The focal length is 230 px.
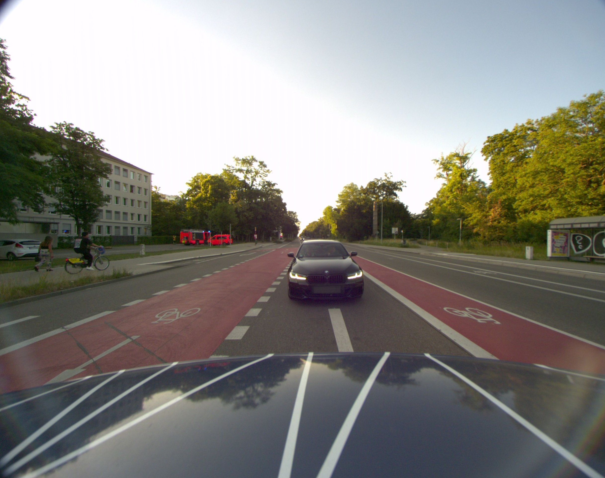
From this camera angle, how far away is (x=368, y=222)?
6577cm

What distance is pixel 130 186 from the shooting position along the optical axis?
52734 millimetres

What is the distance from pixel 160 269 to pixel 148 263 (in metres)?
2.97

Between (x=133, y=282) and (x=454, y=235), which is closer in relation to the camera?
(x=133, y=282)

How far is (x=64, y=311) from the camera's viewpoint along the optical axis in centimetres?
583

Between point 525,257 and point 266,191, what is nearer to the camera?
point 525,257

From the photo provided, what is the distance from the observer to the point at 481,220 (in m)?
29.6

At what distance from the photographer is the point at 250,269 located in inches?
480

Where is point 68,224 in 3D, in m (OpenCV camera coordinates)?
(-40.85, -2.60, 41.23)

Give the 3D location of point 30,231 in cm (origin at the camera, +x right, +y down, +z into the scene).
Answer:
(-3339, -97, 2914)

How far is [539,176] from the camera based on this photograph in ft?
80.6

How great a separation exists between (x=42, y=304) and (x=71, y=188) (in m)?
27.6

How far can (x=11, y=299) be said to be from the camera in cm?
606

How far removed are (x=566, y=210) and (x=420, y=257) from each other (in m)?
18.2

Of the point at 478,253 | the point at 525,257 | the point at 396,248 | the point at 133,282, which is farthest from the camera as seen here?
the point at 396,248

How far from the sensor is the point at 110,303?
642 centimetres

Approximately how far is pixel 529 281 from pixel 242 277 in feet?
38.1

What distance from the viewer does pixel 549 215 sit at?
70.9 feet

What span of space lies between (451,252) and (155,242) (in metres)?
52.4

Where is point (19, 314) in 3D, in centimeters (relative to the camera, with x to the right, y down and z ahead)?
(-685, 182, 576)

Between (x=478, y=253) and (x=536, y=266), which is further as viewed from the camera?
(x=478, y=253)

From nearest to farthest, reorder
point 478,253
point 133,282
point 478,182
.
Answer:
point 133,282, point 478,253, point 478,182

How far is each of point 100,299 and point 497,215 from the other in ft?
124
